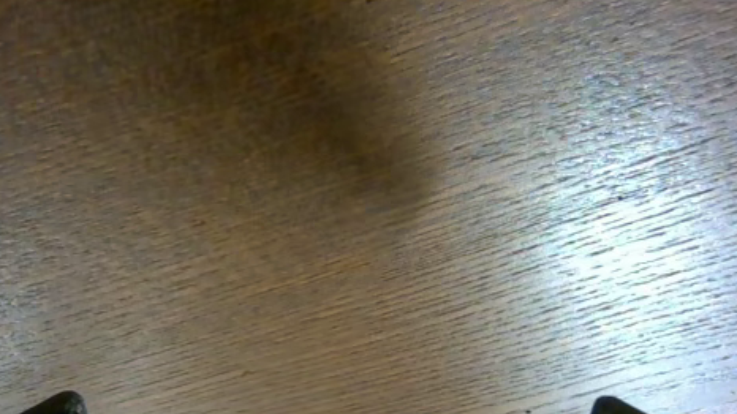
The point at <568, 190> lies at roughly 12 cm from the camera.
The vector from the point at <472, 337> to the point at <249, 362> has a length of 6 cm.
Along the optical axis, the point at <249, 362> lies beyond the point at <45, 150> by 4 cm.
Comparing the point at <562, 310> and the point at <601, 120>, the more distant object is the point at <562, 310>.
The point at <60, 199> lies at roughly 11 cm from the camera.
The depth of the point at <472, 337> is 14 cm.
